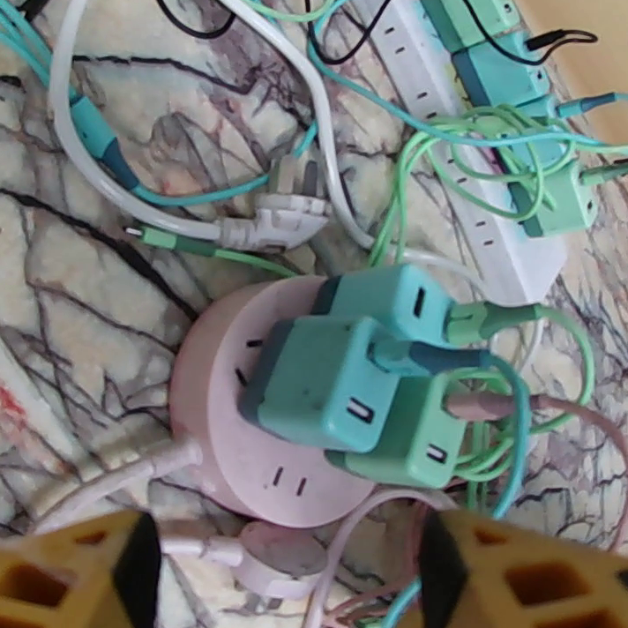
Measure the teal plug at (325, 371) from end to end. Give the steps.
Physical span ≈ 4.2 cm
Opposite edges: (301, 444), (343, 317)
Span in pixels = √((343 - 301)² + (444 - 317)²) = 134 px
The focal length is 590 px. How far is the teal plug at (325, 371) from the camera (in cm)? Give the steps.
Depth = focal length · physical span / span in pixels = 590 · 4.2 / 134 = 18.5 cm
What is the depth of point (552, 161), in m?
0.320
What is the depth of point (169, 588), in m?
0.197
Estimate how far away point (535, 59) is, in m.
0.305
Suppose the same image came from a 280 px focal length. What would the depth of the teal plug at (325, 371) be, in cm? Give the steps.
Depth = focal length · physical span / span in pixels = 280 · 4.2 / 134 = 8.8 cm
